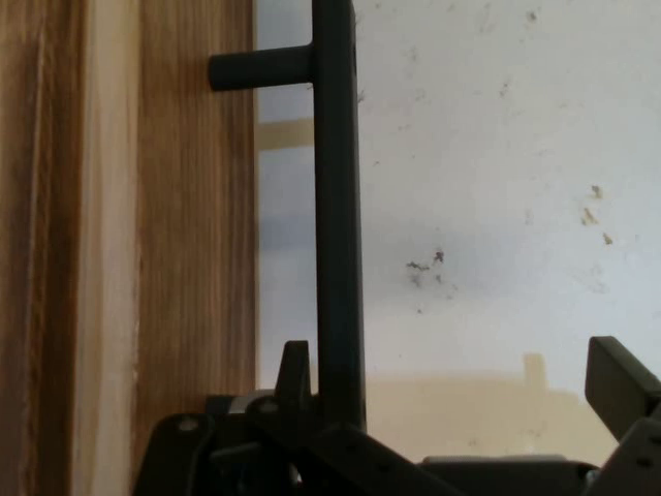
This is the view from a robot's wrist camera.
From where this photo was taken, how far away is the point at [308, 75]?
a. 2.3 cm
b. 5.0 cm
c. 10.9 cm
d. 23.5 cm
d
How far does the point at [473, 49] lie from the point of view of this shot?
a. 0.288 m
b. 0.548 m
a
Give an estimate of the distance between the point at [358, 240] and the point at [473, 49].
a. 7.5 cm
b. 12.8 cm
b
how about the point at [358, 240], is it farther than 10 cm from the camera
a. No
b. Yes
b
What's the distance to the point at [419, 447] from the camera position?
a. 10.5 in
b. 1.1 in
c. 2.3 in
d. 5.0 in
a
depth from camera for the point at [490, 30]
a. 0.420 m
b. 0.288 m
b
